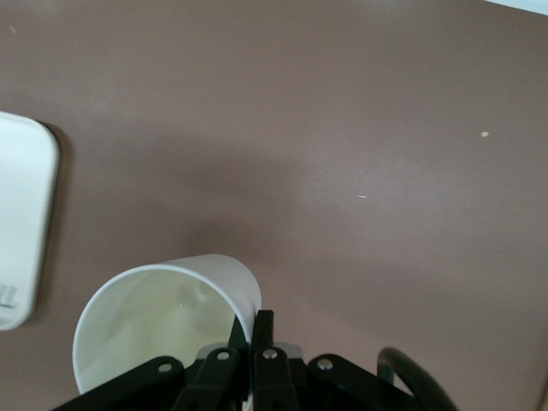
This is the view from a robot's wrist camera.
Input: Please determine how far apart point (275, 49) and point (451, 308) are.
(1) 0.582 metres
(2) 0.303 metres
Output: 2
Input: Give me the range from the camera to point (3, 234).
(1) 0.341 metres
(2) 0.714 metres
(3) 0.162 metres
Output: 1
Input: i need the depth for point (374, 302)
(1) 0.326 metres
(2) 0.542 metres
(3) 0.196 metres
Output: 1
